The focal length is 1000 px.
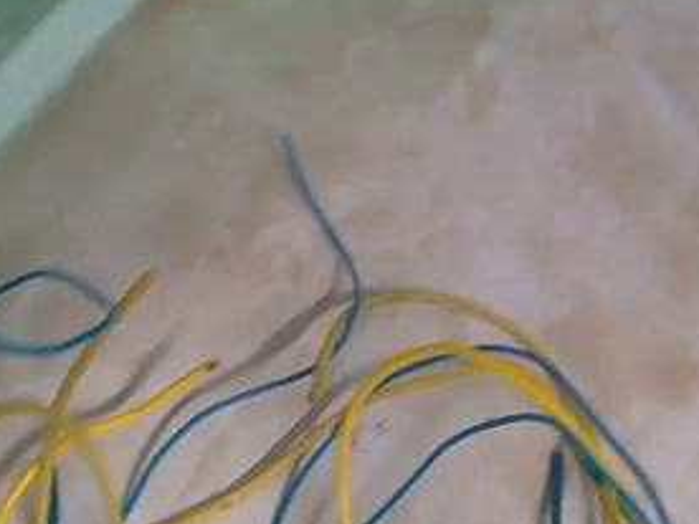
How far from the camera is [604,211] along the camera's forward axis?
0.357 m

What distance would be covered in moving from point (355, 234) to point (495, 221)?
5.2 centimetres

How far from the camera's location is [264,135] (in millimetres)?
313

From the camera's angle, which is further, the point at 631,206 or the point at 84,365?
the point at 631,206

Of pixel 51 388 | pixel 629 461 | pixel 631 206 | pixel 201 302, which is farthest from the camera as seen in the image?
pixel 631 206

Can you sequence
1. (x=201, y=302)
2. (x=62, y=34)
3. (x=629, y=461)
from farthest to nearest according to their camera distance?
1. (x=629, y=461)
2. (x=201, y=302)
3. (x=62, y=34)

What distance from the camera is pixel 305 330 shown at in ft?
0.966

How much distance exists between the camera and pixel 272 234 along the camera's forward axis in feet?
0.989

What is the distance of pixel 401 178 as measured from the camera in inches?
12.90

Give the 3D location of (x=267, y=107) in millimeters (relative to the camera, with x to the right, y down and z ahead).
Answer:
(-27, -49, 317)

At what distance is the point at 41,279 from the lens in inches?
10.57

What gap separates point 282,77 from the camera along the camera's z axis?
0.324m

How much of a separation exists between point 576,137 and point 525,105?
0.022m

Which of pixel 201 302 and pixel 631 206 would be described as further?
pixel 631 206

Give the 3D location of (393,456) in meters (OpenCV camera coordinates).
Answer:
(0.012, 0.056, 0.291)

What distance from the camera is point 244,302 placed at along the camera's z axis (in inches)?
11.41

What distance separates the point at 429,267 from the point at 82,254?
10.9cm

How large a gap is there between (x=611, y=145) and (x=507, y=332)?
93 mm

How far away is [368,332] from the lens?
302 millimetres

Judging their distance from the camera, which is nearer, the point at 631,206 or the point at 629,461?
the point at 629,461

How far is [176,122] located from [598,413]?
16.2cm

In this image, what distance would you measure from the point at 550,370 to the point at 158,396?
5.03 inches

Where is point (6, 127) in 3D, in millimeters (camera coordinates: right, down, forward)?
(-68, -26, 192)
